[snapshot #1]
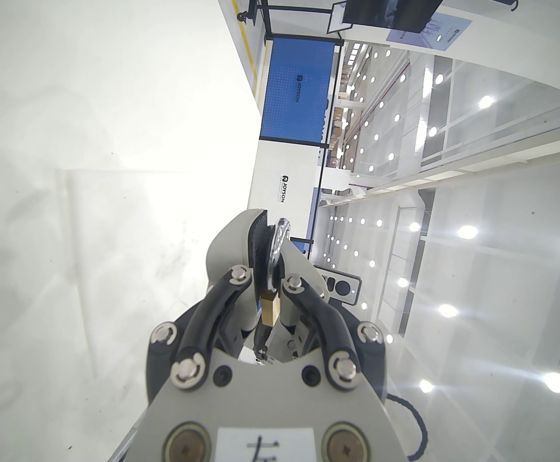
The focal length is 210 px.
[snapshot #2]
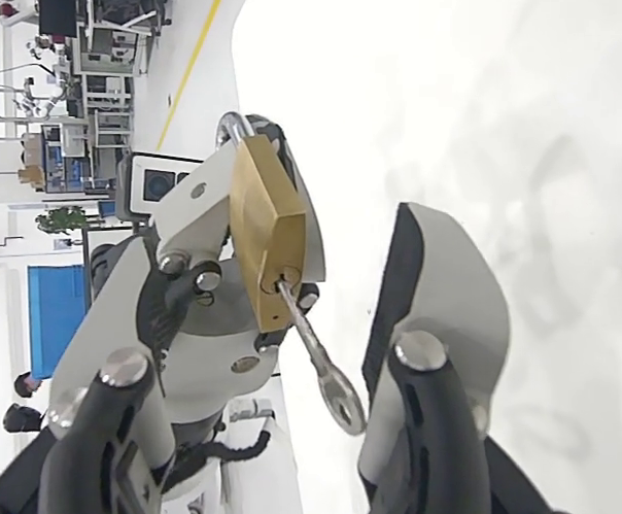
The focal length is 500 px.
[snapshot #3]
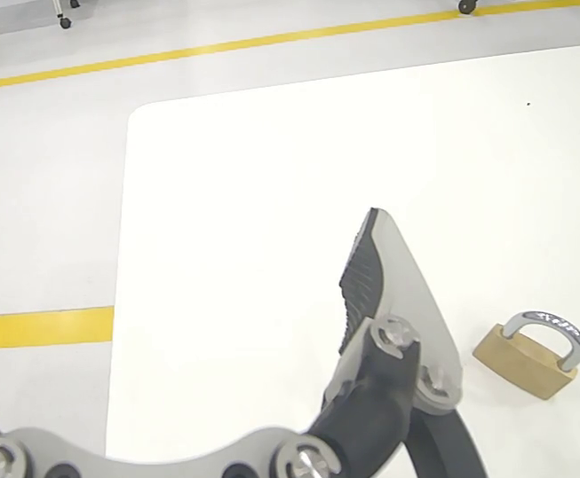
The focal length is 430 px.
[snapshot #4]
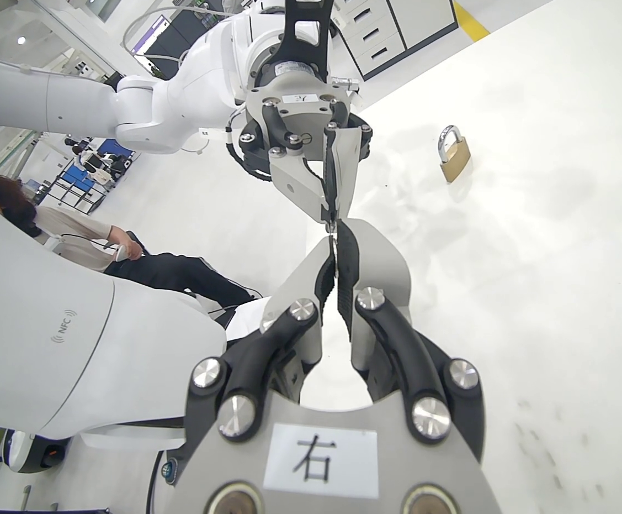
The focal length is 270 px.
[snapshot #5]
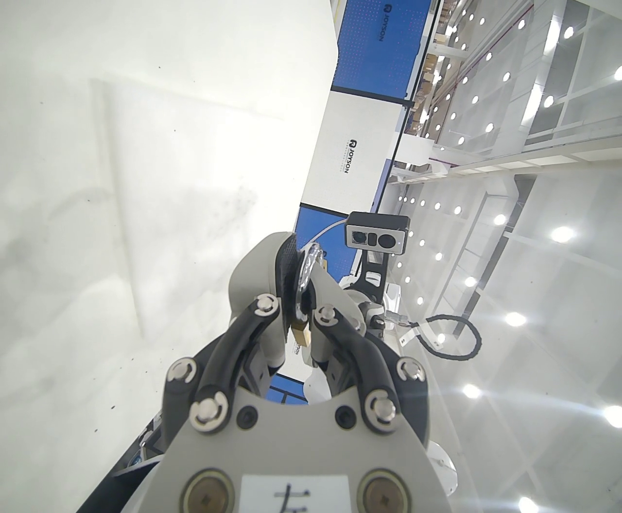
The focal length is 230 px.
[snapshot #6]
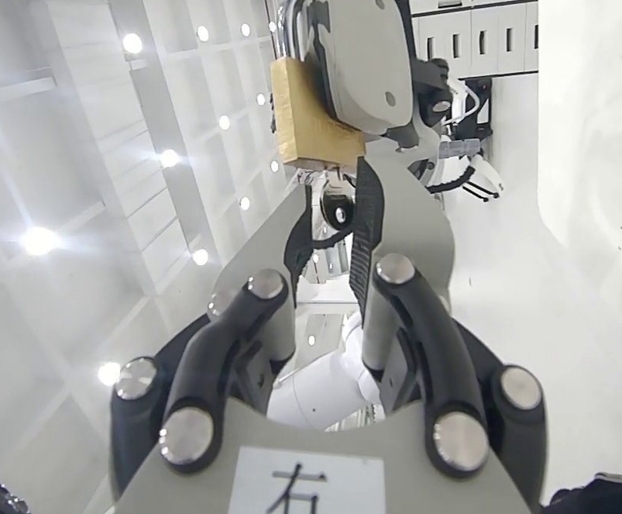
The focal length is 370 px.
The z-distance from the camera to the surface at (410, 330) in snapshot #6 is 0.092 metres.
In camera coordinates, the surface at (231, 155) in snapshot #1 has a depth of 0.448 metres.
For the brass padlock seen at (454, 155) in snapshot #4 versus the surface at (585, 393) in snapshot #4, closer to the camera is the surface at (585, 393) in snapshot #4.
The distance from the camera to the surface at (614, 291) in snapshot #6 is 0.372 metres.
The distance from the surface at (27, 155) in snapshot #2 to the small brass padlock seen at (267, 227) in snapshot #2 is 6.222 metres.
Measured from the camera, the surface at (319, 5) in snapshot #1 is 2.281 metres away.
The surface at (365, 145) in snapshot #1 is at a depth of 7.754 metres.
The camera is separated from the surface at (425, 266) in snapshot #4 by 0.285 metres.
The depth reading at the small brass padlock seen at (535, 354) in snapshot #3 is 0.292 metres.
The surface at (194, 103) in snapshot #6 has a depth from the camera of 5.395 metres.
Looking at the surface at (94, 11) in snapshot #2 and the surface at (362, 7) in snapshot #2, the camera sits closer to the surface at (362, 7) in snapshot #2.
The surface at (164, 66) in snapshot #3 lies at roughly 1.973 metres from the camera.
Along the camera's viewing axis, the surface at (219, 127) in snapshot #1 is 0.362 metres out.
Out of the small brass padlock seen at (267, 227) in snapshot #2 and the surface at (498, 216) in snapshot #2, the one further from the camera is the surface at (498, 216) in snapshot #2.
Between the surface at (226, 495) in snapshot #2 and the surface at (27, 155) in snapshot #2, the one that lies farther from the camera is the surface at (27, 155) in snapshot #2.
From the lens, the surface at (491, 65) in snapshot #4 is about 0.347 metres away.
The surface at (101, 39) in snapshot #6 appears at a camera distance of 3.905 metres.
